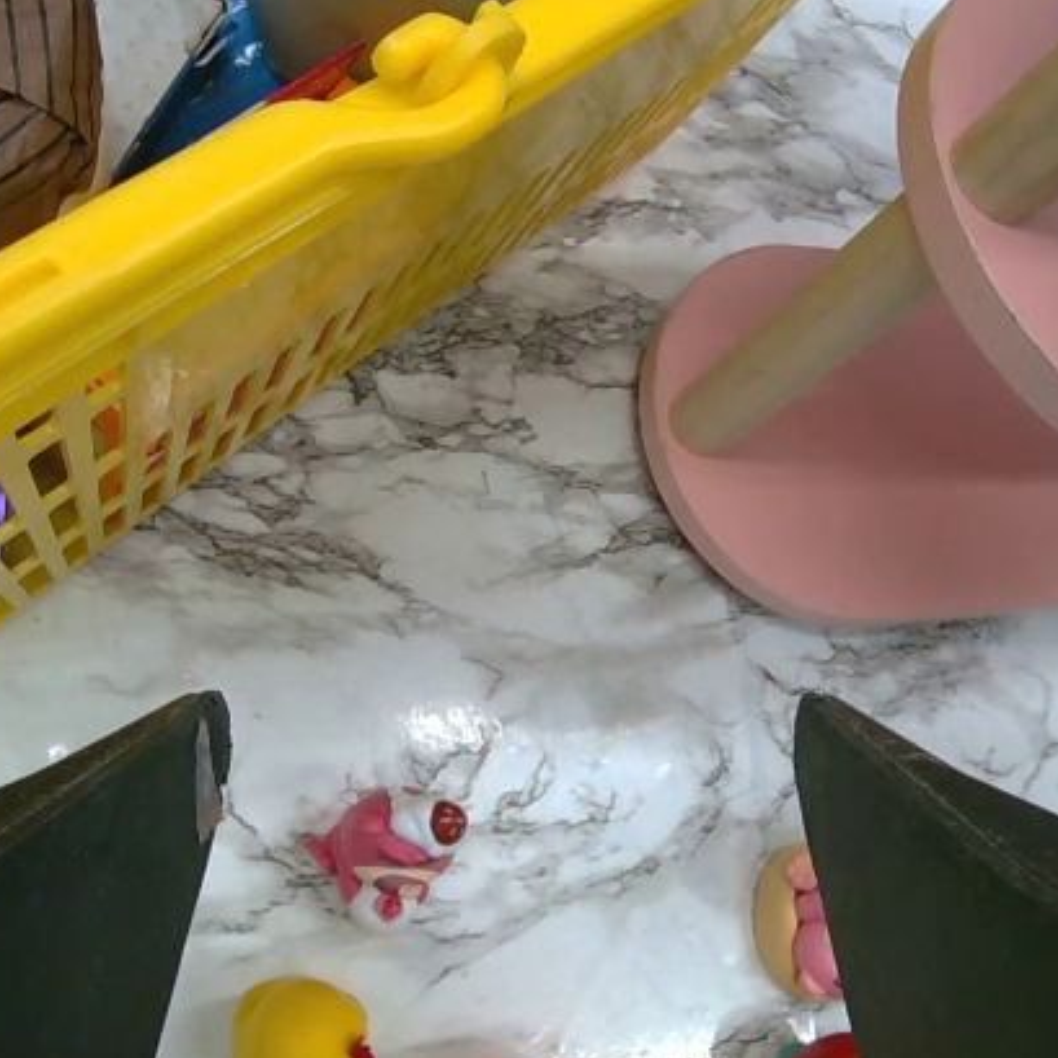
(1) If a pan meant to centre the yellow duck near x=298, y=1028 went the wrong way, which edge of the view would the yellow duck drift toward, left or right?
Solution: Left
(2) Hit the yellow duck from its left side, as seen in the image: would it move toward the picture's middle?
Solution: Yes
